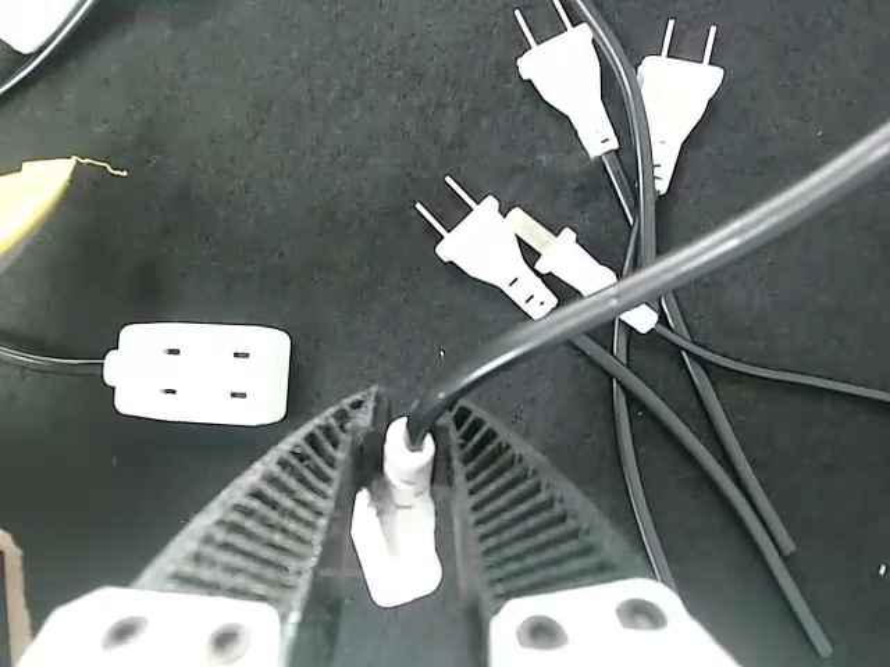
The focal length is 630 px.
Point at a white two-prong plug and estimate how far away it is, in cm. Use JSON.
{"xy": [395, 549], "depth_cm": 13.1}
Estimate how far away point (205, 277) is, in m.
0.208
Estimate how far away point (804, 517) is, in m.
0.182
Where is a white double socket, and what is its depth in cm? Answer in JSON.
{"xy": [202, 374], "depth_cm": 18.6}
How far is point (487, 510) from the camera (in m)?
0.096
